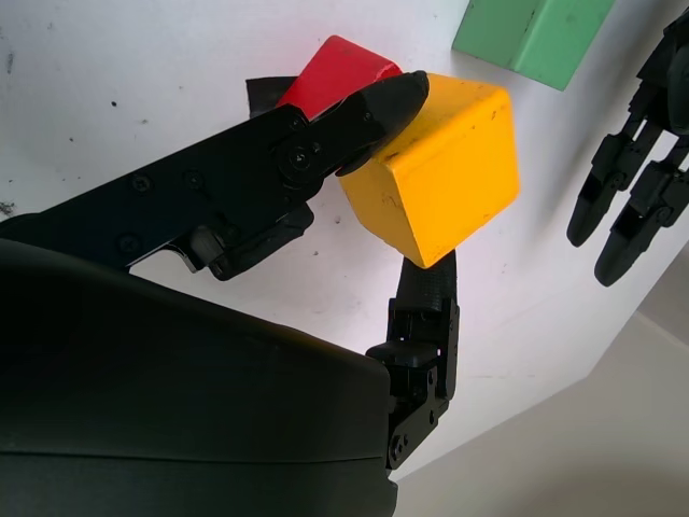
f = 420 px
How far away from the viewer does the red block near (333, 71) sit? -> I'd estimate 17.9 cm.
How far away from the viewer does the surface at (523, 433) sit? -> I'd estimate 69.5 cm.
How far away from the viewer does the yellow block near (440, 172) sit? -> I'd estimate 13.7 cm.
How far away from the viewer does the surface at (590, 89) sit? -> I'd estimate 31.4 cm.
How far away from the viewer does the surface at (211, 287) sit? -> I'd estimate 24.1 cm.
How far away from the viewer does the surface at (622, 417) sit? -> I'd estimate 72.6 cm.
